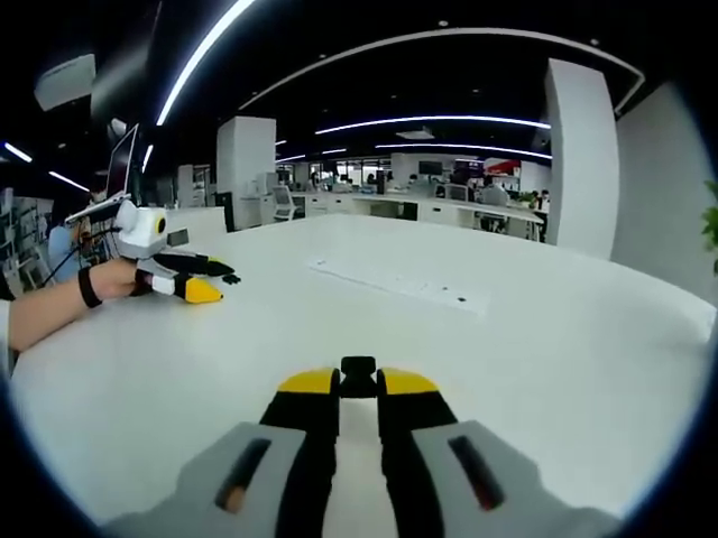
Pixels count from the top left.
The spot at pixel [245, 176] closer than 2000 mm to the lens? No.
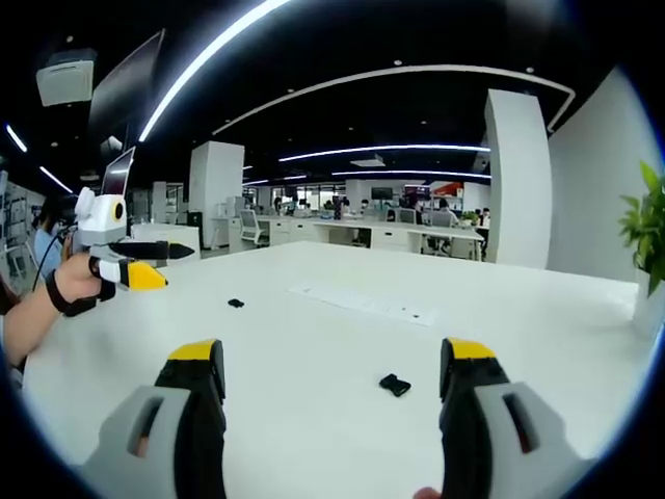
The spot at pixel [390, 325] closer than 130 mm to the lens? No.
